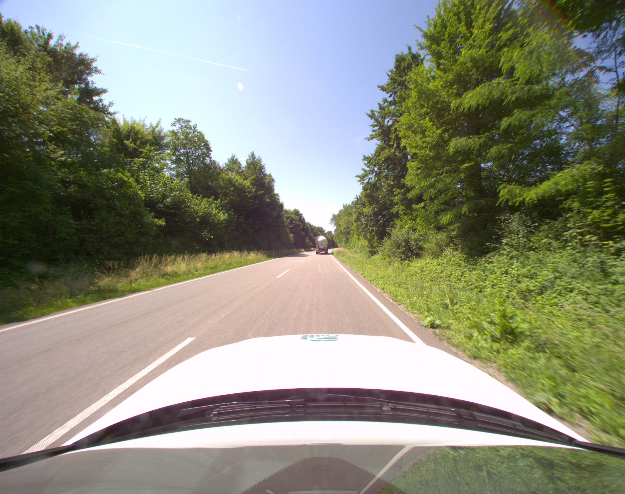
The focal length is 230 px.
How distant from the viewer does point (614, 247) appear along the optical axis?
5.04 m

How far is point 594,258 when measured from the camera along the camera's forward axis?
16.6 ft

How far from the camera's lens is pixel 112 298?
23.1 feet

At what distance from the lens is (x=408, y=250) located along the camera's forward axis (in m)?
16.7

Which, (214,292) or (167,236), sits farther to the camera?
(167,236)

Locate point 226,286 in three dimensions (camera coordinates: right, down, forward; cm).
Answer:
(-355, 159, 923)

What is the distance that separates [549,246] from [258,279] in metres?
10.6

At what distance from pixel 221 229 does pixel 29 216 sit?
59.3 feet

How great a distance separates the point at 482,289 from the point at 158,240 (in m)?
19.6

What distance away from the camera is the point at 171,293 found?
787 centimetres

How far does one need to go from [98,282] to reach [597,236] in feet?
51.8

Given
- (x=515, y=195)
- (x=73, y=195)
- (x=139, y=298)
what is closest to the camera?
(x=139, y=298)

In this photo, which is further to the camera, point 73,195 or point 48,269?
point 73,195

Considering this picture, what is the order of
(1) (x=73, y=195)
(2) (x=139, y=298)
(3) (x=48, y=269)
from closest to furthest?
(2) (x=139, y=298) → (3) (x=48, y=269) → (1) (x=73, y=195)

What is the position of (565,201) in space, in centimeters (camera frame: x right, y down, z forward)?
(724, -127, 681)

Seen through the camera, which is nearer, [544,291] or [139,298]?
[544,291]

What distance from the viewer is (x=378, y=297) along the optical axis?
702cm

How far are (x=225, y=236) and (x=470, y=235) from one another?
27094 millimetres

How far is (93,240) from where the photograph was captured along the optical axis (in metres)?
11.1

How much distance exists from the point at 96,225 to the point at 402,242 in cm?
1766

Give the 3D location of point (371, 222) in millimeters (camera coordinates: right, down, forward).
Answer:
(6034, -2581, 26023)

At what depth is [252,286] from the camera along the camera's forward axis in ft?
30.0

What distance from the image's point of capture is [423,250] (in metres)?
15.6
